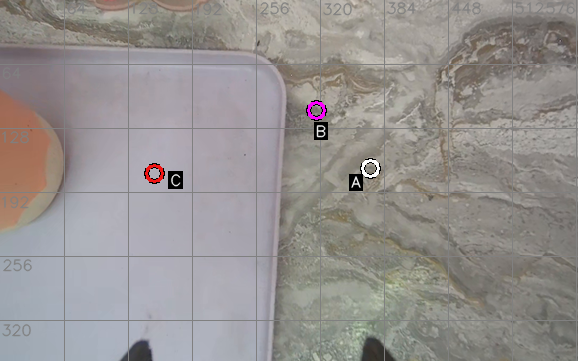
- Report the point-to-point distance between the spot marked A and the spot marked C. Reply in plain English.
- 15.6 centimeters or so.
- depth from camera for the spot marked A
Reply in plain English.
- Estimated at 26.2 centimeters.
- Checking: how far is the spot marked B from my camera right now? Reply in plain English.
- Approximately 26.9 centimeters.
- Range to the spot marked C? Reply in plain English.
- 25.6 centimeters or so.
